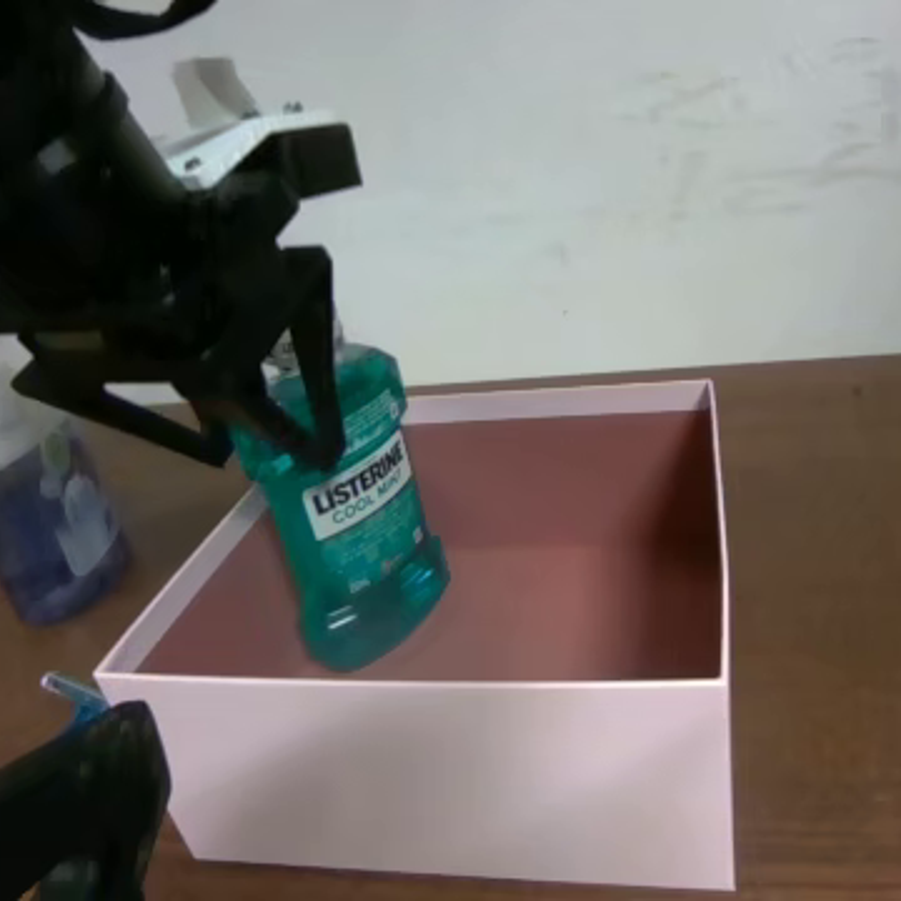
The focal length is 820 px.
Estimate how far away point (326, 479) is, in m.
0.324
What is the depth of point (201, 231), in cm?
23.8
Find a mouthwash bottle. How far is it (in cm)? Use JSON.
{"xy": [364, 549], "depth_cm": 34.8}
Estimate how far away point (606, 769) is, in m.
0.229
